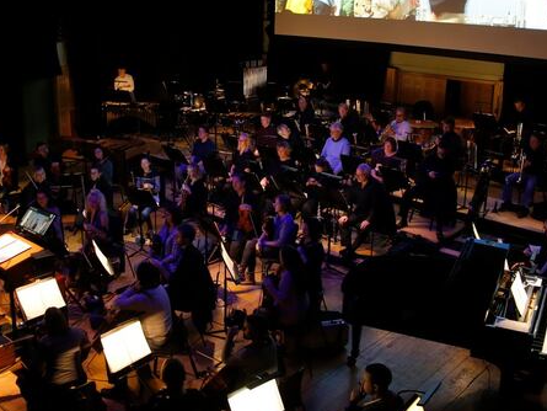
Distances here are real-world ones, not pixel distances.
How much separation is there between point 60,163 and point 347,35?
8104mm

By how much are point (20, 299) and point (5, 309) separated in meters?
2.22

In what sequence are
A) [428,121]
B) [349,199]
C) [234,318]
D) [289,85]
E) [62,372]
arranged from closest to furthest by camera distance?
[62,372]
[234,318]
[349,199]
[428,121]
[289,85]

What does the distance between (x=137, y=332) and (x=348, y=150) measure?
6148 mm

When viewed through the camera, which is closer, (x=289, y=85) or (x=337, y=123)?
(x=337, y=123)

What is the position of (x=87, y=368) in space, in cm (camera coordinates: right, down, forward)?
(-203, 178, 736)

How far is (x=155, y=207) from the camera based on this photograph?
9.69 m

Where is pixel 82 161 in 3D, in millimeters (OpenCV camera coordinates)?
(-3999, -913, 13897)

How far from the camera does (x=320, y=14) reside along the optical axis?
666 inches

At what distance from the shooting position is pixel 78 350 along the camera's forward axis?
5.89 meters

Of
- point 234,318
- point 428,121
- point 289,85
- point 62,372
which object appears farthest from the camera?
point 289,85

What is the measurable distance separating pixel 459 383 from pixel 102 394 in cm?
364

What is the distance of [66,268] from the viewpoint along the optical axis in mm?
8763

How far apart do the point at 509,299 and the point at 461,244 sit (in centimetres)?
396

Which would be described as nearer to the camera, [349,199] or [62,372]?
[62,372]

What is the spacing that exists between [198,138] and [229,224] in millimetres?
2461

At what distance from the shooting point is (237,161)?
10.7 m

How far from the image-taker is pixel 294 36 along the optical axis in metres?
17.8

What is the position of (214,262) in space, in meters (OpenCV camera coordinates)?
(-0.87, 0.84, 9.93)

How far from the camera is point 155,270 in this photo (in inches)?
254

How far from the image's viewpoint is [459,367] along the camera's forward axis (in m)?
7.55

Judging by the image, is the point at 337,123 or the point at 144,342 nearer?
the point at 144,342

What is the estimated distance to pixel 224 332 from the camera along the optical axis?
8049 mm
